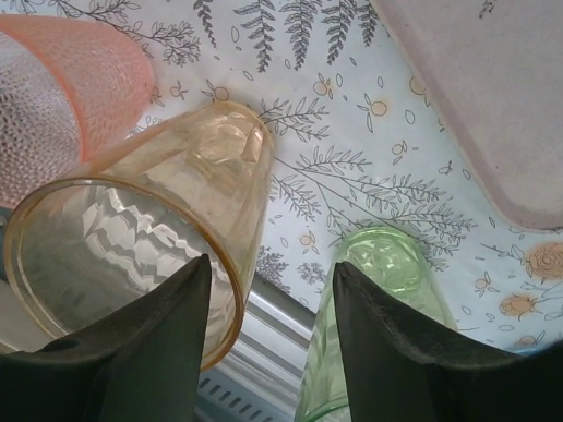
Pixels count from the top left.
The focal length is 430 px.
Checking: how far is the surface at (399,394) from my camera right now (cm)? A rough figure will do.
7 cm
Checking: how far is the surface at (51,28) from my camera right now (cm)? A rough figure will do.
17 cm
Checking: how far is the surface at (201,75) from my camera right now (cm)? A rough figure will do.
24 cm
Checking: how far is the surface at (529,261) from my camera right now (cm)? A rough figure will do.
27 cm
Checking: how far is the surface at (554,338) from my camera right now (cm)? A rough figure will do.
29 cm
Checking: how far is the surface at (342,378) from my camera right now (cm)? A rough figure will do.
16 cm
